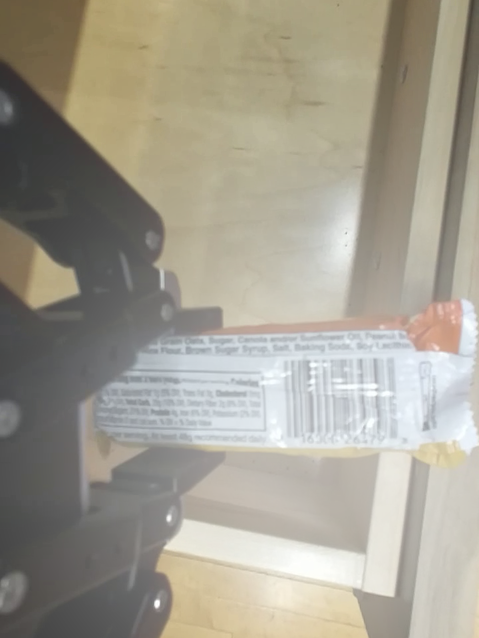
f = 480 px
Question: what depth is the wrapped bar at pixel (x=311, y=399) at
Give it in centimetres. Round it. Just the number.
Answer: 14

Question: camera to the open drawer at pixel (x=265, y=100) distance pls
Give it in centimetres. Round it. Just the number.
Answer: 29

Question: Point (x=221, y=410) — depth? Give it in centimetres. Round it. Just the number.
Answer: 15

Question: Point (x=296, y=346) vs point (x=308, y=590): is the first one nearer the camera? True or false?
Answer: True

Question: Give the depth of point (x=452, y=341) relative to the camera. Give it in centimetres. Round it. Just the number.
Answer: 14

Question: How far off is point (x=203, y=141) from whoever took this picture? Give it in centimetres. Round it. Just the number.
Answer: 29

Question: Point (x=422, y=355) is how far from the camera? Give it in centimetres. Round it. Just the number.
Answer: 14

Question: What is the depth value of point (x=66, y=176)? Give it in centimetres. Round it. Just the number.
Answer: 9

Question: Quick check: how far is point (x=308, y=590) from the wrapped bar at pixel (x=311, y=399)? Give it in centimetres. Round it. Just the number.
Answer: 94

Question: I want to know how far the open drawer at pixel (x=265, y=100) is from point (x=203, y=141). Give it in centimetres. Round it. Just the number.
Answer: 4

